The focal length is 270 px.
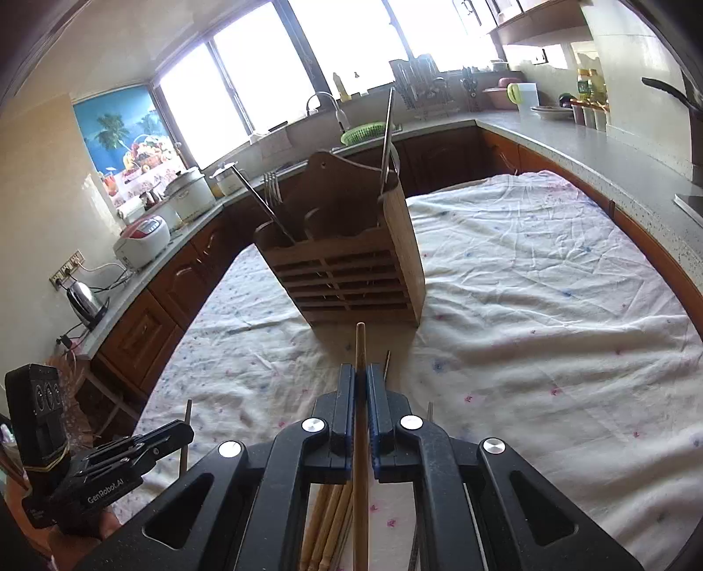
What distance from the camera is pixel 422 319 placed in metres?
0.282

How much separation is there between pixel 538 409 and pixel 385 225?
192mm

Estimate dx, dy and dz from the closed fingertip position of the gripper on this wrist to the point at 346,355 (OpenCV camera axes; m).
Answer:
(-0.012, 0.021, 0.153)

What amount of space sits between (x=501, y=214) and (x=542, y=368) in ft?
0.917

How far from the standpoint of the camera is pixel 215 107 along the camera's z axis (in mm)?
1557

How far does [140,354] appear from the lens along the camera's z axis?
2.680 ft

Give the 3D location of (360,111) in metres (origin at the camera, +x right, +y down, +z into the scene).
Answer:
(0.020, -1.174, 1.383)

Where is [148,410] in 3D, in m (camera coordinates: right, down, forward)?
(-0.348, 0.183, 0.324)

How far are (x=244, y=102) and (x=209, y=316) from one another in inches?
78.66

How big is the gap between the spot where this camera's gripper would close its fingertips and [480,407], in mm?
123

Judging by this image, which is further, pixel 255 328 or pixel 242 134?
pixel 242 134

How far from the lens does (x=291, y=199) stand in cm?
28.3

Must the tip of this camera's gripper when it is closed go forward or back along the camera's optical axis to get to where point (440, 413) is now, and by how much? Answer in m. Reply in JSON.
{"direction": "forward", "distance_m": 0.070}

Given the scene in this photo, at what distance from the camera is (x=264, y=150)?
163.4cm

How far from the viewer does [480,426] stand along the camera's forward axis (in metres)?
0.177

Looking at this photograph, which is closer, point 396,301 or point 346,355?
point 396,301

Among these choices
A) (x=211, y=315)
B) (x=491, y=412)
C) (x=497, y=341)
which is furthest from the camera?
(x=211, y=315)

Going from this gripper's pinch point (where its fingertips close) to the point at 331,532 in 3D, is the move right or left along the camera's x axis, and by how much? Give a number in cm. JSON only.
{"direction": "left", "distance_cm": 2.0}

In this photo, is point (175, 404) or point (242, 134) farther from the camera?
point (242, 134)

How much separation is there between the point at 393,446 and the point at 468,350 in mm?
188

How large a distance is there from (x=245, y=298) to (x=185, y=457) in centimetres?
29.7

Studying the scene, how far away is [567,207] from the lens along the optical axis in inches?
12.81

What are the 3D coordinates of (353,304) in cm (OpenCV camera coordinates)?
(-0.4, 0.3, 28.5)

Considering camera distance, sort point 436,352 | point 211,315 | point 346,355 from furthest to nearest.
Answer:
point 211,315 → point 346,355 → point 436,352

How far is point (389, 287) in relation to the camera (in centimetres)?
25.2

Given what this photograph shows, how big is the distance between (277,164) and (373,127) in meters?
0.867

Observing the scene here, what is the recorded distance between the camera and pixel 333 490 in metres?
0.174
